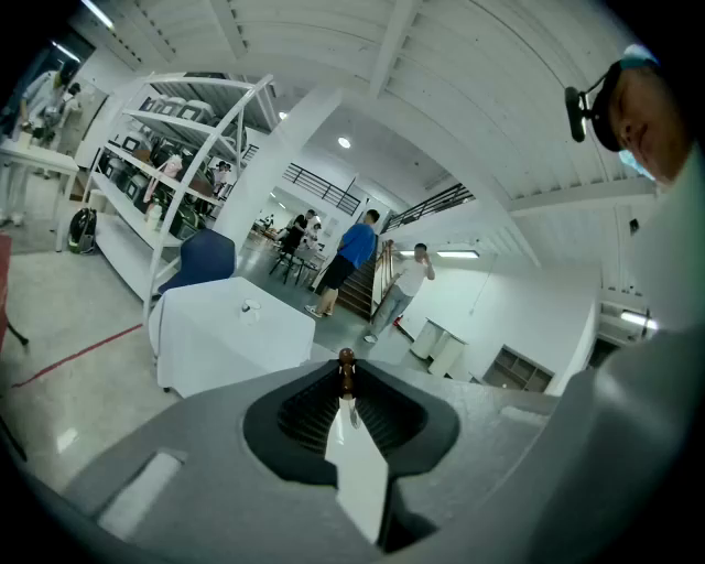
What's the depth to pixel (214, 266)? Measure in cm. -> Around 106.2 centimeters.
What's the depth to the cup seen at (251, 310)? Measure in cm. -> Around 66.8 centimeters.
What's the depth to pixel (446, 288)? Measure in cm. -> Around 350.1 centimeters.
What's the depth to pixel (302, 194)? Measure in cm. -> Around 600.2 centimeters.
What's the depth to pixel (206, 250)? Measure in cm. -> Around 102.1 centimeters.
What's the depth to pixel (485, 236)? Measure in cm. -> Around 240.5 centimeters.
